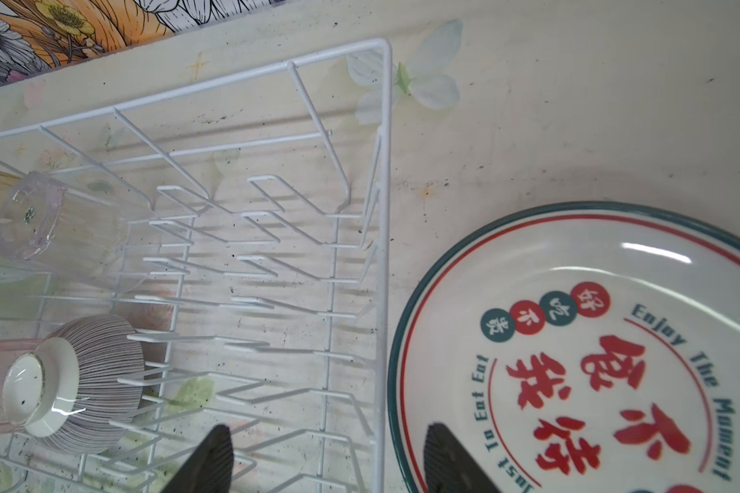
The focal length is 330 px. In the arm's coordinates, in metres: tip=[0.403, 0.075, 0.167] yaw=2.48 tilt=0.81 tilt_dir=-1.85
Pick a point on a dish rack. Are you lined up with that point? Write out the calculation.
Dish rack: at (261, 263)
Spot straight below the gripper: (391, 396)
Error right in the image ~ -0.122 m
Error up in the image ~ 0.096 m
Image right, in the arm's axes = (cos(yaw), sin(yaw)) = (cos(2.48), sin(2.48)) = (-0.789, 0.614)
Image up, in the arm's axes = (-sin(yaw), cos(yaw)) = (-0.614, -0.789)
Move = error right * image right + error up * image up = -0.122 * (-0.789, 0.614) + 0.096 * (-0.614, -0.789) = (0.037, -0.151) m
Target = tip + move = (0.403, 0.075) + (0.037, -0.151) = (0.440, -0.076) m
Length of the move = sqrt(0.037**2 + (-0.151)**2) = 0.155 m
Lined up (within 0.02 m)? 0.155 >= 0.02, so no
